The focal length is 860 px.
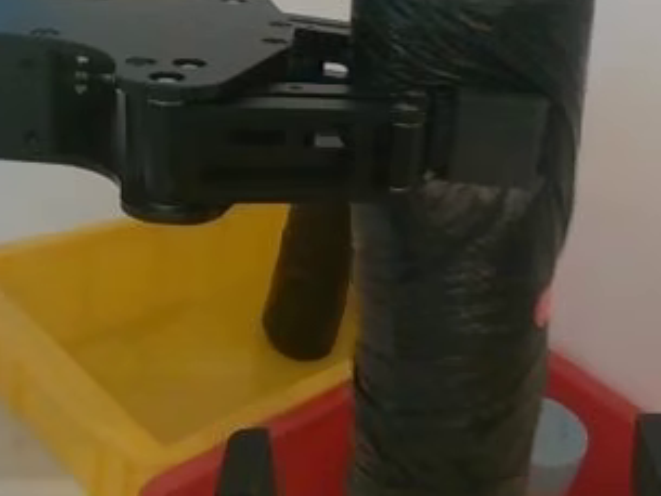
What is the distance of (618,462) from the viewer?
0.43 metres

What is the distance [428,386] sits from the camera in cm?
18.7

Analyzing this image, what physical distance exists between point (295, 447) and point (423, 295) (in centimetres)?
21.8

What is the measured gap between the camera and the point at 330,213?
1.530 ft

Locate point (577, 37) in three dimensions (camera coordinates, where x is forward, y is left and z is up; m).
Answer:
(0.159, -0.047, 0.040)

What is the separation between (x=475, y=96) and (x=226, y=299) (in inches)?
16.02

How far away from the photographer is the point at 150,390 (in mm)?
473

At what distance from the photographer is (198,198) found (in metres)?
0.17

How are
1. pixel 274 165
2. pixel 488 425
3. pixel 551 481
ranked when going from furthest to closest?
pixel 551 481 > pixel 488 425 > pixel 274 165

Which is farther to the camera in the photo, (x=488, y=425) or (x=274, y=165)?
(x=488, y=425)

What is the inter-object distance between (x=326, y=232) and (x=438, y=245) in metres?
0.30

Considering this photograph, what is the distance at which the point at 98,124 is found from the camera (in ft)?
0.59

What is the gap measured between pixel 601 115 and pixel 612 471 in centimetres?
18.6

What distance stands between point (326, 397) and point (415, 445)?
0.665 feet

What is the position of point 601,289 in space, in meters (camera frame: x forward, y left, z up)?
(0.447, -0.146, -0.022)

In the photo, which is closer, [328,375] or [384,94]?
[384,94]

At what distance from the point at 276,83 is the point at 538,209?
59 mm

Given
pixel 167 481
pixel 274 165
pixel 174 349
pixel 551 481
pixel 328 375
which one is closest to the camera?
pixel 274 165

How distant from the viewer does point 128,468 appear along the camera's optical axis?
353 mm

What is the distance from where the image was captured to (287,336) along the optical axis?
50.8 centimetres

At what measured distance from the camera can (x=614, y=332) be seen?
1.464 ft

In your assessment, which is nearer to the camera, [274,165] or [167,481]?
[274,165]

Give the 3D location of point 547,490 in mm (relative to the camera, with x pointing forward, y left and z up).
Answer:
(368, -96, -108)
